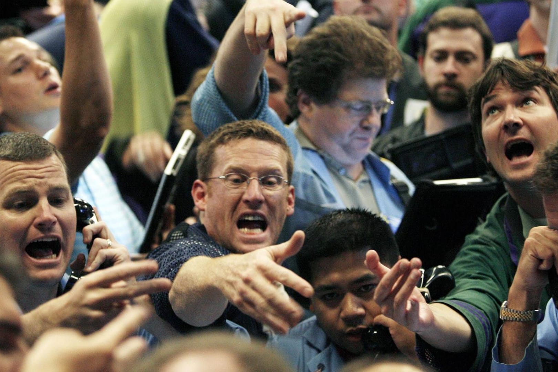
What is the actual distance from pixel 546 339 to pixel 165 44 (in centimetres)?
505

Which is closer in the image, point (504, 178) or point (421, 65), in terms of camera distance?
point (504, 178)

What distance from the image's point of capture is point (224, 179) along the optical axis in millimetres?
5953

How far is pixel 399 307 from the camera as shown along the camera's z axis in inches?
185

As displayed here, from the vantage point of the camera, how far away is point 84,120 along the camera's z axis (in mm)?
6367

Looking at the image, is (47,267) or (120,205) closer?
(47,267)

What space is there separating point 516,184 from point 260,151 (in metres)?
0.92

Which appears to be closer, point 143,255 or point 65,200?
point 65,200

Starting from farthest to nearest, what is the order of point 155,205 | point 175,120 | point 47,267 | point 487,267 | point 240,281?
1. point 175,120
2. point 155,205
3. point 487,267
4. point 47,267
5. point 240,281

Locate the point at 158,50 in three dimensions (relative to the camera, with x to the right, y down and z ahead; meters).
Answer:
(-0.72, -0.80, 10.05)

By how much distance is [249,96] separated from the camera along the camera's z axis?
655 cm

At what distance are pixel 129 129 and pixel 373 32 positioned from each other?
8.66 ft

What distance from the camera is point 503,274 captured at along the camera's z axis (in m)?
6.00

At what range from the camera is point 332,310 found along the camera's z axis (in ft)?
18.9

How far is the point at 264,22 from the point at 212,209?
29.8 inches

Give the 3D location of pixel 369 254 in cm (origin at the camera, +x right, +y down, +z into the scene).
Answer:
(25, 19, 461)

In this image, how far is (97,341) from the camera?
9.53ft

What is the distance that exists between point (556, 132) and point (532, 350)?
1.16 metres

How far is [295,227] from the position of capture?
6746mm

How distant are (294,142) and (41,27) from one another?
12.1 feet

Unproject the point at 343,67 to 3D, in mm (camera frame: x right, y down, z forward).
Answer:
(283, -521, 7430)

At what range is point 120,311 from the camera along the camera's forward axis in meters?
4.15

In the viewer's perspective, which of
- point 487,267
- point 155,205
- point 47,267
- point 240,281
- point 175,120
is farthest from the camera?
point 175,120
